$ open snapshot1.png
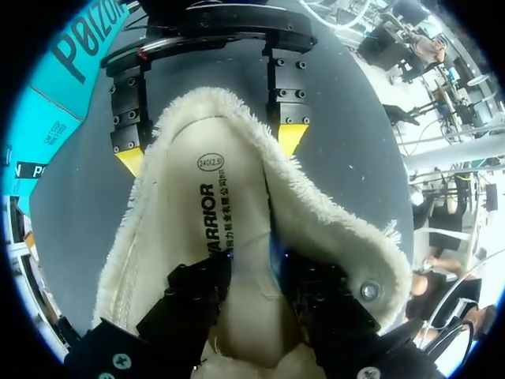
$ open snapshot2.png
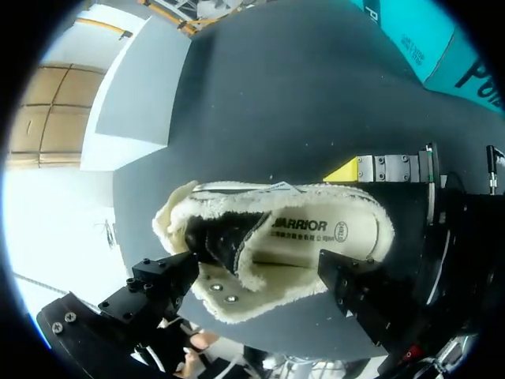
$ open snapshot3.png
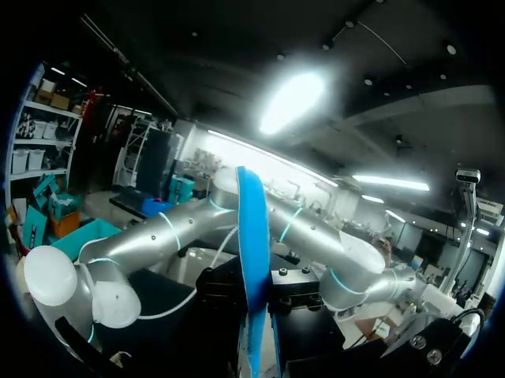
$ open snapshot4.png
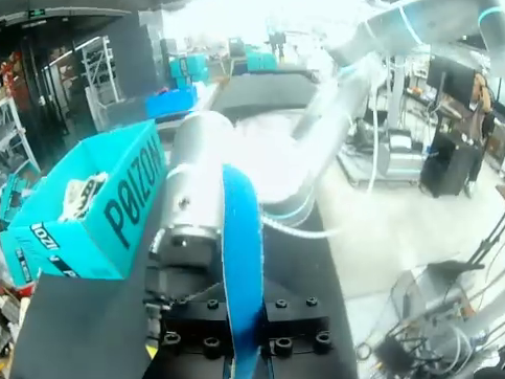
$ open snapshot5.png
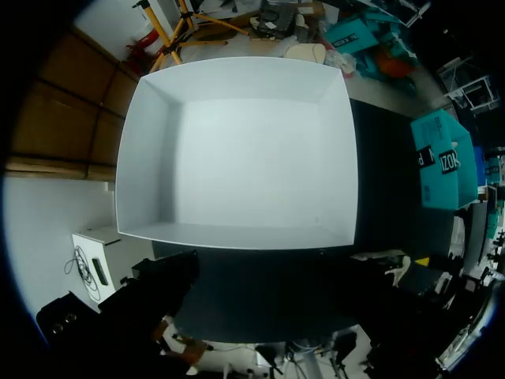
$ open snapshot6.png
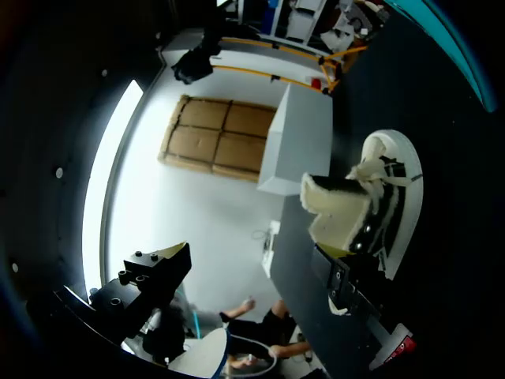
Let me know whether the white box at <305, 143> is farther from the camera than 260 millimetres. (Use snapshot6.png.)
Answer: Yes
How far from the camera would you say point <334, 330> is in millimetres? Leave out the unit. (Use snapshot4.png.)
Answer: 262
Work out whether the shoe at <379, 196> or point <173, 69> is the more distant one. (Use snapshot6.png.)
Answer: point <173, 69>
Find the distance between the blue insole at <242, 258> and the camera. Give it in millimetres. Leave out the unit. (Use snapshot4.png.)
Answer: 80
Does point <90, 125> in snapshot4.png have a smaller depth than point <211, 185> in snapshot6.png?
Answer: No
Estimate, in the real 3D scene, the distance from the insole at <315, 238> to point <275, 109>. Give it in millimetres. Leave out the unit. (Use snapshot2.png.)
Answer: 143
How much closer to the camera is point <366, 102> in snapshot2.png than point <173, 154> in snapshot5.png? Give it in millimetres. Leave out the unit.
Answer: 212
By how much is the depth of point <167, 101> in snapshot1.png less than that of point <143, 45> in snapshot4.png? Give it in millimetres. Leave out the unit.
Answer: 1123
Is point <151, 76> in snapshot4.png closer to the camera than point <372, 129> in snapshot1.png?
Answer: No
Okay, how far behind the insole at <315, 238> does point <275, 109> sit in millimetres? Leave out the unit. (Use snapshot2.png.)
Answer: 39
